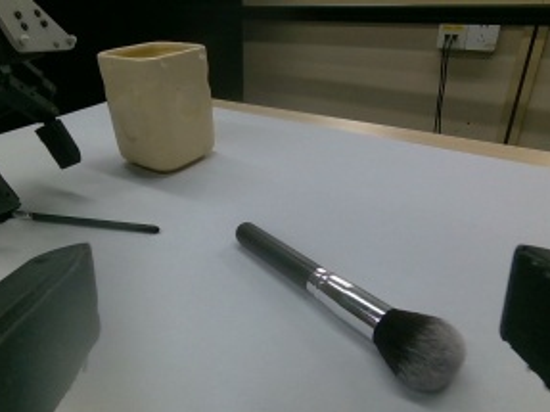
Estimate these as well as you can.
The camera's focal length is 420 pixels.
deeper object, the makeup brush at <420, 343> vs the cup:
cup
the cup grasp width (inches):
3.9
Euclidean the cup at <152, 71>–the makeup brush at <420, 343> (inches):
11.9
